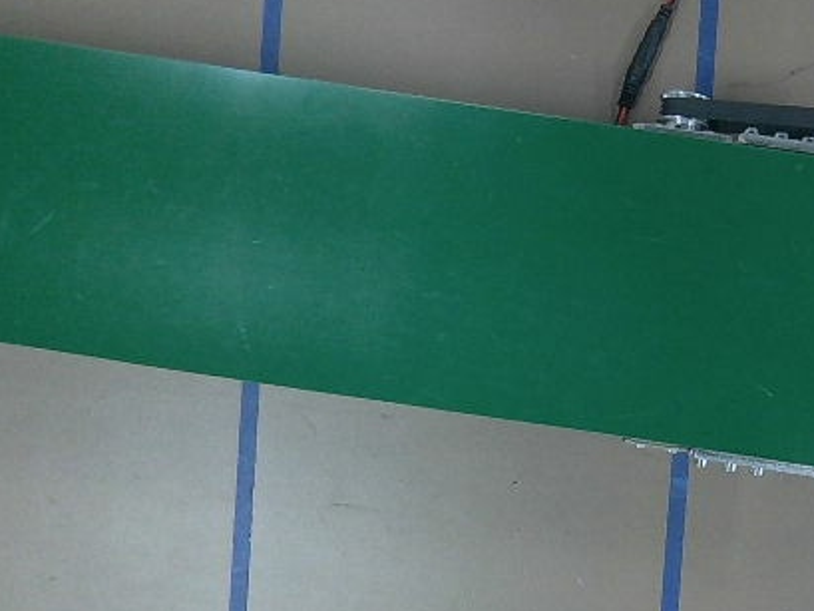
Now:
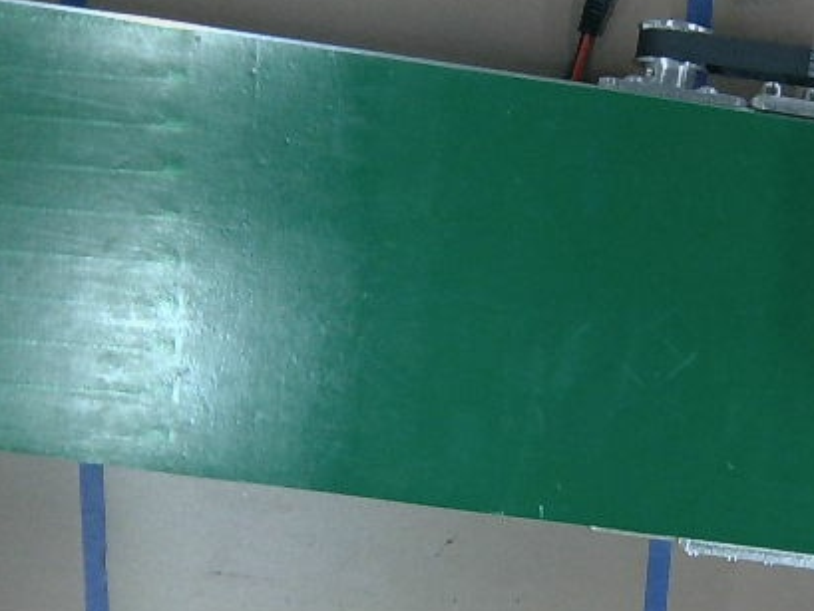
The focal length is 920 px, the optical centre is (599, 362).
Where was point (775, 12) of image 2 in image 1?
[758, 93]
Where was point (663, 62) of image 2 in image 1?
[677, 118]
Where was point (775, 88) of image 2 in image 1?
[753, 130]
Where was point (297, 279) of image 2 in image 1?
[424, 256]
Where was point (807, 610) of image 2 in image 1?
[795, 545]
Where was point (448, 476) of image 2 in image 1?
[523, 398]
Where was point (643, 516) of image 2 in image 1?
[664, 430]
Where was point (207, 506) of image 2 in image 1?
[334, 450]
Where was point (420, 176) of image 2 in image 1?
[512, 186]
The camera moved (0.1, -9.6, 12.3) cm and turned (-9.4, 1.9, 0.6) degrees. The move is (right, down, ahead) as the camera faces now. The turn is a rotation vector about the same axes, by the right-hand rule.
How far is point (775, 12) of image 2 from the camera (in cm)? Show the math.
In image 1: (758, 93)
Lens distortion: small
With the camera's turn undone = (758, 93) rotated by (9.4, -1.9, -0.6) degrees = (732, -80)
Parallax in y = -80 - 12 = -92 px
Pixels from centre = -80 - 362 = -442 px
Depth = (focal length × move down - pixels from centre × move ahead) / parallax = (920 × (-9.6) - (-442) × 12.3) / (-92) = (-8832 - (-5436.6)) / (-92) = -3395.4 / (-92) = 36.9 cm
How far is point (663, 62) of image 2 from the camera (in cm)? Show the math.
In image 1: (677, 118)
Lens distortion: small
With the camera's turn undone = (677, 118) rotated by (9.4, -1.9, -0.6) degrees = (647, -52)
Parallax in y = -52 - 62 = -114 px
Pixels from centre = -52 - 362 = -414 px
Depth = (focal length × move down - pixels from centre × move ahead) / parallax = (920 × (-9.6) - (-414) × 12.3) / (-114) = (-8832 - (-5092.2)) / (-114) = -3739.8 / (-114) = 32.8 cm
